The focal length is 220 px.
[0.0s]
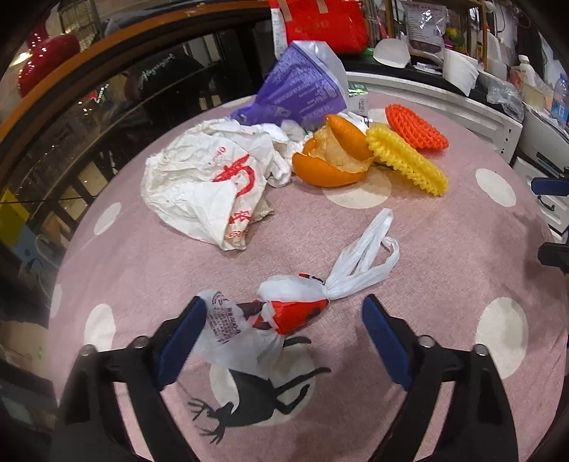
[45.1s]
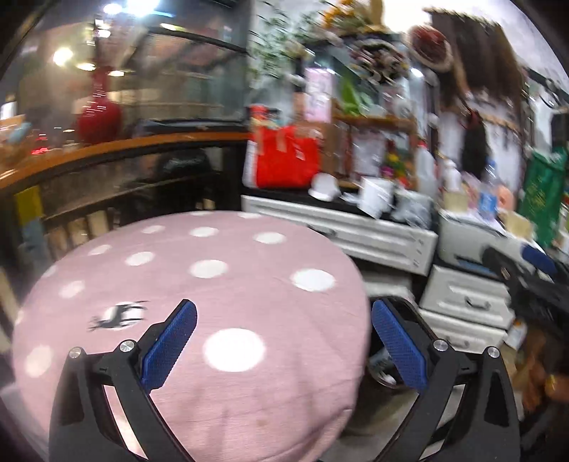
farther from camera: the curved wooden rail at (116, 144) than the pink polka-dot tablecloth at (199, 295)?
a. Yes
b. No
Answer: a
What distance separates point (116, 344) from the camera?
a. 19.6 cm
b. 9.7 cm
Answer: a
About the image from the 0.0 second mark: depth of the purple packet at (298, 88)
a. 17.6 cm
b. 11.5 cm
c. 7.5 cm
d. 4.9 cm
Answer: a
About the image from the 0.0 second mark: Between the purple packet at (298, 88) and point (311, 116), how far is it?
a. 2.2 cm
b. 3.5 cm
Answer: b
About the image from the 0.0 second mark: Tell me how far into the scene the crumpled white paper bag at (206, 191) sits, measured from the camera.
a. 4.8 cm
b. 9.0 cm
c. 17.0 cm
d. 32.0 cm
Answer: c
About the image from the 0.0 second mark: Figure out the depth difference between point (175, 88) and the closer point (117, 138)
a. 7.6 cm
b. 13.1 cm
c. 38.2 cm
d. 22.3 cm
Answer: b
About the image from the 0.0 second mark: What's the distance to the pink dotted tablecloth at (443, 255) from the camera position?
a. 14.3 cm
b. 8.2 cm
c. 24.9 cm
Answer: a
